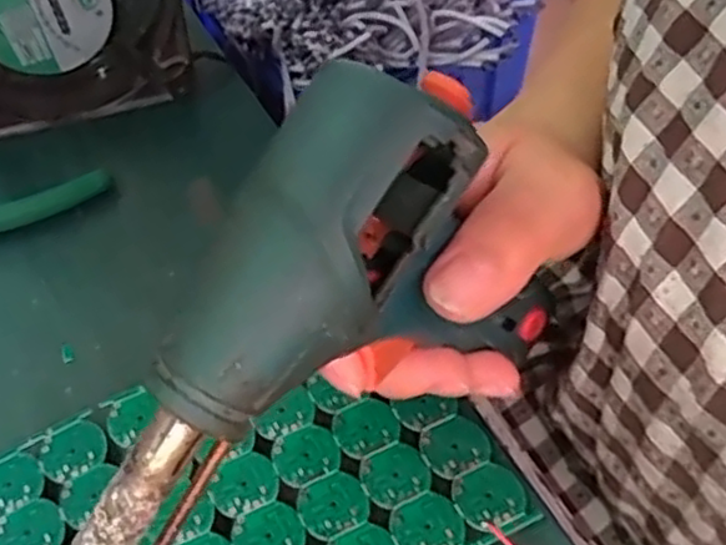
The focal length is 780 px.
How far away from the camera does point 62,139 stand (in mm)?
357

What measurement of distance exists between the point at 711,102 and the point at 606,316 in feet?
0.209

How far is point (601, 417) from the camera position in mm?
246

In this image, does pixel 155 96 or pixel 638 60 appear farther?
pixel 155 96

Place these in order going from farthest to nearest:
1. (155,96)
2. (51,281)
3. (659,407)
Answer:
(155,96) > (51,281) > (659,407)

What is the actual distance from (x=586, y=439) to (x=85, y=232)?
207 mm

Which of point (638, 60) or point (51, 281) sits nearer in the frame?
point (638, 60)

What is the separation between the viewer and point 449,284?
18.9 cm

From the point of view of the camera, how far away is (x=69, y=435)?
0.813 ft

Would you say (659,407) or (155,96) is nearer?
(659,407)

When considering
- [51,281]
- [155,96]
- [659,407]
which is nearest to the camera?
[659,407]

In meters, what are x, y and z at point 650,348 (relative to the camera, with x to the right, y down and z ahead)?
(0.074, 0.020, 0.214)

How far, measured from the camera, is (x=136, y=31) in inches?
14.87

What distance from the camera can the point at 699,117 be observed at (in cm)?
20.1

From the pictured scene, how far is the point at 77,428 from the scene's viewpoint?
25.0cm

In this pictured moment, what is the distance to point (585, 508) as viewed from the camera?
31.4 cm

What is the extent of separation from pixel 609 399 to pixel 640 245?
5.0cm

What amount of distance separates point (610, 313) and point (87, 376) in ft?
0.574

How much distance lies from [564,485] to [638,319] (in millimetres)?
128

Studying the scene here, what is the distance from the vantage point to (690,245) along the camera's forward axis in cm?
20.2

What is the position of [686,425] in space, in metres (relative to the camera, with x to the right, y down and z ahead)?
(0.081, 0.039, 0.210)

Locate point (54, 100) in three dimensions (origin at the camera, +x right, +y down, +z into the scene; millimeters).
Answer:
(-151, -84, 362)

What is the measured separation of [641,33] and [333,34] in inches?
25.44
